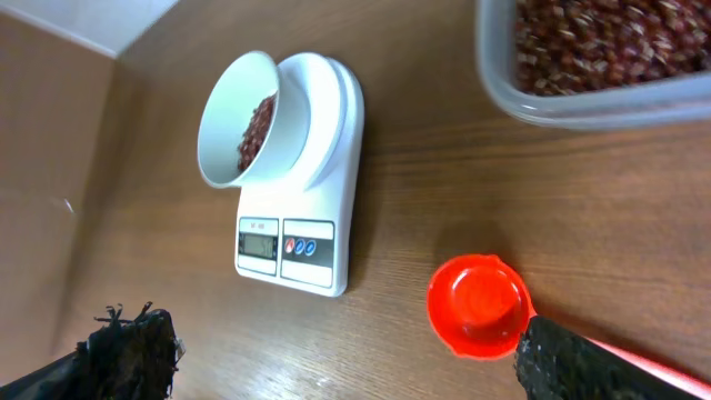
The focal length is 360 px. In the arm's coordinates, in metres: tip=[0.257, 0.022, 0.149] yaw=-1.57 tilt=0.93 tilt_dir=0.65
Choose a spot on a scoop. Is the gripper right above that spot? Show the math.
Scoop: pixel (480, 305)
Spot straight below the gripper: (517, 313)
Gap right in the image: about -0.020 m
Gap up in the image: about 0.004 m
Image right, in the arm's axes = (cos(yaw), sin(yaw)) = (cos(-1.57), sin(-1.57)) = (0.001, -1.000)
Image up, in the arm's axes = (-sin(yaw), cos(yaw)) = (1.000, 0.001)
Move = gap right * image right + gap up * image up = -0.020 * (0.001, -1.000) + 0.004 * (1.000, 0.001) = (0.004, 0.020) m
Target = tip + move = (0.257, 0.022) + (0.004, 0.020) = (0.261, 0.042) m
Length of the move = sqrt(0.004^2 + 0.020^2) = 0.02040 m
Lined up (within 0.02 m)? 0.02040 >= 0.02, so no
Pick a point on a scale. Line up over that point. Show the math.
Scale: pixel (294, 210)
Spot straight below the gripper: (517, 313)
Gap right in the image: about -0.181 m
Gap up in the image: about 0.084 m
Image right, in the arm's axes = (cos(yaw), sin(yaw)) = (cos(-1.57), sin(-1.57)) = (0.001, -1.000)
Image up, in the arm's axes = (-sin(yaw), cos(yaw)) = (1.000, 0.001)
Move = gap right * image right + gap up * image up = -0.181 * (0.001, -1.000) + 0.084 * (1.000, 0.001) = (0.084, 0.181) m
Target = tip + move = (0.257, 0.022) + (0.084, 0.181) = (0.341, 0.203) m
Length of the move = sqrt(0.084^2 + 0.181^2) = 0.200 m
Lined up to begin with (within 0.02 m)? 0.200 >= 0.02, so no
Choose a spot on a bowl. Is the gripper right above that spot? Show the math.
Bowl: pixel (252, 81)
Spot straight below the gripper: (517, 313)
Gap right in the image: about -0.202 m
Gap up in the image: about 0.204 m
Image right, in the arm's axes = (cos(yaw), sin(yaw)) = (cos(-1.57), sin(-1.57)) = (0.001, -1.000)
Image up, in the arm's axes = (-sin(yaw), cos(yaw)) = (1.000, 0.001)
Move = gap right * image right + gap up * image up = -0.202 * (0.001, -1.000) + 0.204 * (1.000, 0.001) = (0.204, 0.202) m
Target = tip + move = (0.257, 0.022) + (0.204, 0.202) = (0.461, 0.224) m
Length of the move = sqrt(0.204^2 + 0.202^2) = 0.287 m
Lined up (within 0.02 m)? 0.287 >= 0.02, so no
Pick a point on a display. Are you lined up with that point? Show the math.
Display: pixel (258, 243)
Spot straight below the gripper: (517, 313)
Gap right in the image: about -0.240 m
Gap up in the image: about 0.058 m
Image right, in the arm's axes = (cos(yaw), sin(yaw)) = (cos(-1.57), sin(-1.57)) = (0.001, -1.000)
Image up, in the arm's axes = (-sin(yaw), cos(yaw)) = (1.000, 0.001)
Move = gap right * image right + gap up * image up = -0.240 * (0.001, -1.000) + 0.058 * (1.000, 0.001) = (0.058, 0.240) m
Target = tip + move = (0.257, 0.022) + (0.058, 0.240) = (0.315, 0.262) m
Length of the move = sqrt(0.058^2 + 0.240^2) = 0.247 m
Lined up (within 0.02 m)? 0.247 >= 0.02, so no
